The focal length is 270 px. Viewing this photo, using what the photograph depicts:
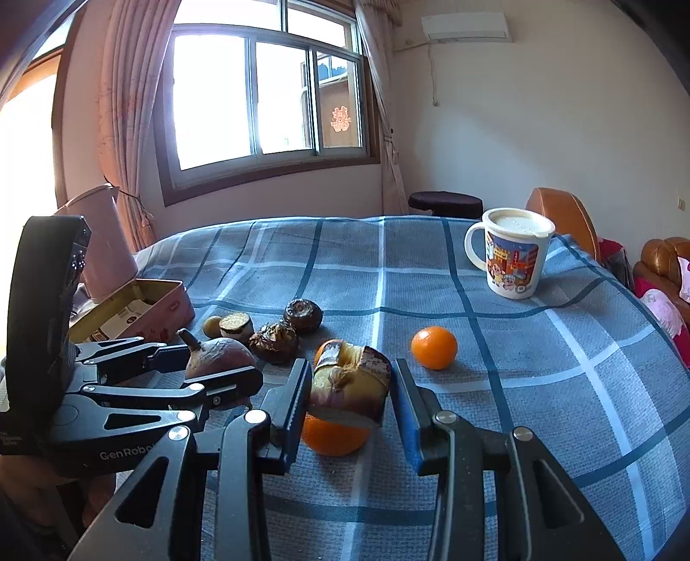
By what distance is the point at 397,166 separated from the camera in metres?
2.186

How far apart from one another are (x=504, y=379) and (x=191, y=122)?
5.208 ft

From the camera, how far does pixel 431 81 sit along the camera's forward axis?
172.2 cm

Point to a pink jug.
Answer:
[104,242]

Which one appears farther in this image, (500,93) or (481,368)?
(500,93)

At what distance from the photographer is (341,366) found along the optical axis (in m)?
0.100

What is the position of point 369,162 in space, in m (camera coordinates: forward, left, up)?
(2.060, -0.183, 1.151)

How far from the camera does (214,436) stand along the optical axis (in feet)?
0.220

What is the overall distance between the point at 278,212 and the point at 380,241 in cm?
131.4

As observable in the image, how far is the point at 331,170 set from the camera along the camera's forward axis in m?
1.778

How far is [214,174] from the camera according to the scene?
1183 mm

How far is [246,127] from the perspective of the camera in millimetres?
1258

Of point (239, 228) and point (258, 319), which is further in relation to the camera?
point (239, 228)

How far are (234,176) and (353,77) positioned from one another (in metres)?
1.497

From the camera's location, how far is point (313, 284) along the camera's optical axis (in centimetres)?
35.1

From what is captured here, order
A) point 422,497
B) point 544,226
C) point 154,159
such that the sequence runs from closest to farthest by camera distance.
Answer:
point 422,497
point 544,226
point 154,159

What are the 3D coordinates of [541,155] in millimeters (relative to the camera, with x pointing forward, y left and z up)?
(1488, -1577, 1153)

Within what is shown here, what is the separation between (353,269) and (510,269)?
0.212m
